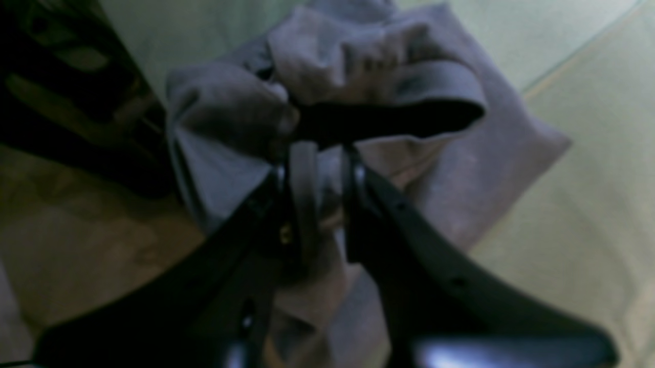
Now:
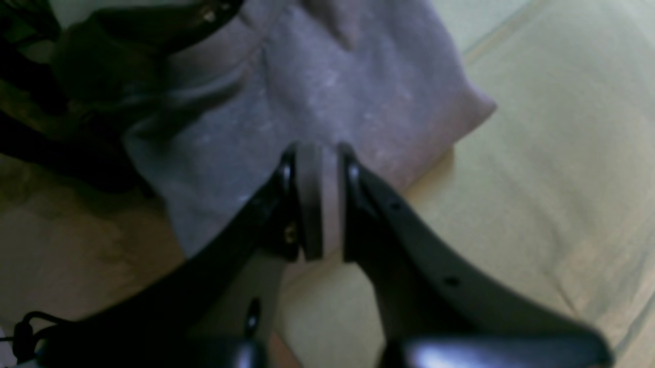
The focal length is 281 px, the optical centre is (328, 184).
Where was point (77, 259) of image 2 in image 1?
[113, 261]
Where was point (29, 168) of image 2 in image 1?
[75, 172]
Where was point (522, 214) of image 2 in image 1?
[594, 257]
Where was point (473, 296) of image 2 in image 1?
on the gripper
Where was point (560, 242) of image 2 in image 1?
[636, 289]
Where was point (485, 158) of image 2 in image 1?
[555, 196]
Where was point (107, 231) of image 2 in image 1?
[142, 235]
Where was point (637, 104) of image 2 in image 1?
out of view
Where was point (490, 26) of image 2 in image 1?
[560, 58]
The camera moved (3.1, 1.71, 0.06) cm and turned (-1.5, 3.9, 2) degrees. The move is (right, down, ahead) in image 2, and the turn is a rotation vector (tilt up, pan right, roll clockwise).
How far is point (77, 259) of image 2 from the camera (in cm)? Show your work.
Same point in image 1: (113, 261)
Lens distortion: small
Without the rotation = (113, 261) rotated by (1.5, -3.9, -2) degrees = (86, 265)
Shift in x = 86 − 77 = 9 px, too small to triangulate
Estimated depth ≈ 90.2 cm
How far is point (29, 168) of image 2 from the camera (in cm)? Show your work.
Same point in image 1: (75, 172)
Lens distortion: small
Without the rotation = (75, 172) rotated by (1.5, -3.9, -2) degrees = (37, 173)
Shift in x = 37 − 29 = 8 px, too small to triangulate
Estimated depth ≈ 92.8 cm
